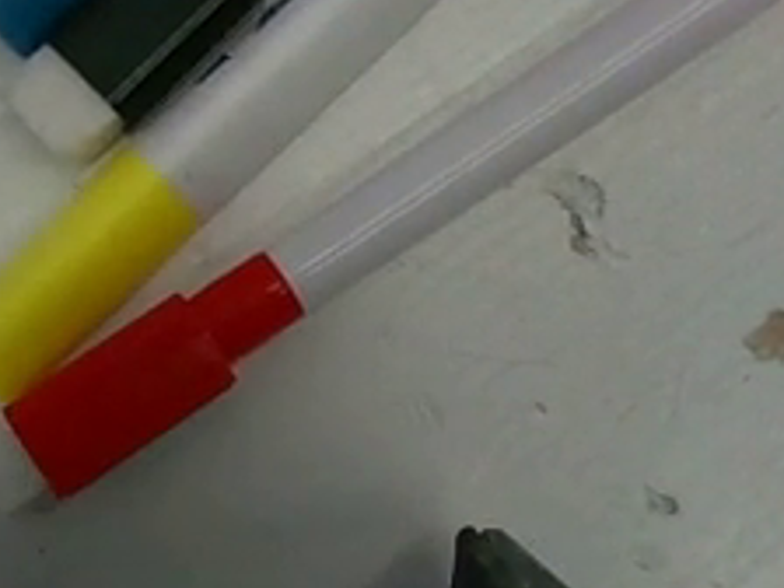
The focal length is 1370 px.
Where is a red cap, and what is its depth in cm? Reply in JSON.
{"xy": [127, 390], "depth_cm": 15.0}
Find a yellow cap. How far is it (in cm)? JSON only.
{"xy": [127, 222], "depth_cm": 15.2}
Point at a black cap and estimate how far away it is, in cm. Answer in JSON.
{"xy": [134, 40], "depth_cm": 14.9}
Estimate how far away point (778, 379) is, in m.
0.162
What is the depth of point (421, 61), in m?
0.161
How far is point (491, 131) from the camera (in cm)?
16.1
